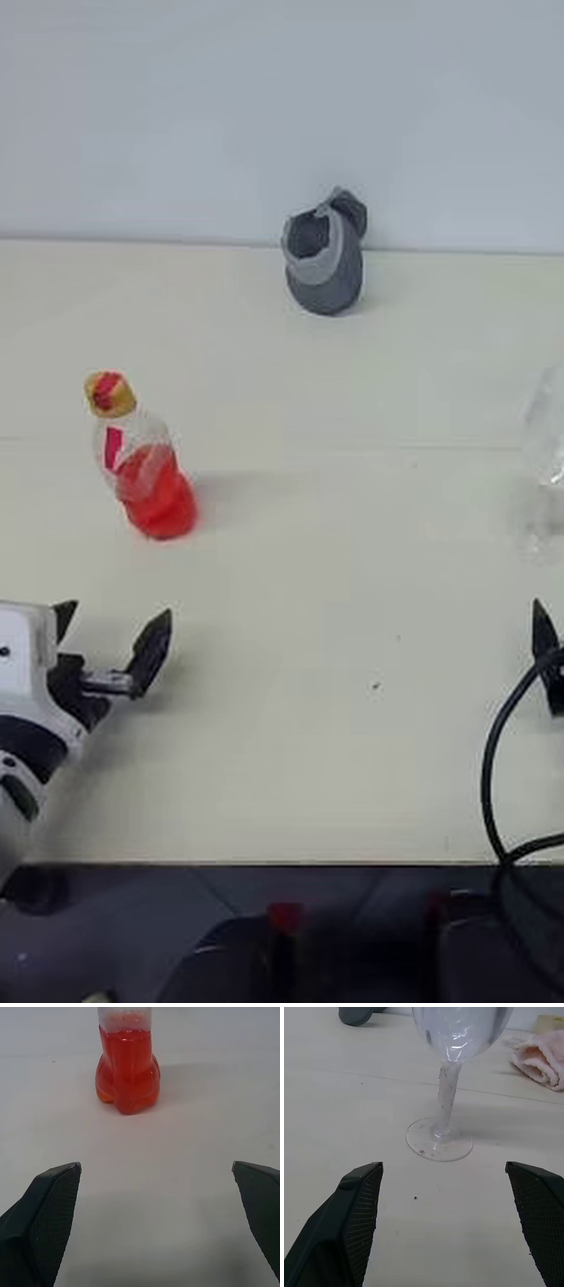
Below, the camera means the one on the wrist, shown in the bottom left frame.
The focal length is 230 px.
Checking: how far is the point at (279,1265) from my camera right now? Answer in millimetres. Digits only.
70
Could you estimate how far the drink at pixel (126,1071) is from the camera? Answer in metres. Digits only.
0.176
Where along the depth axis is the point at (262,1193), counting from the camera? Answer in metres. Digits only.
0.079
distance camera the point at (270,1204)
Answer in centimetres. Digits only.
7.5
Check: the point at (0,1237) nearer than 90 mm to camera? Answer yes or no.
Yes
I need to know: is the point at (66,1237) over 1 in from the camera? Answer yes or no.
Yes
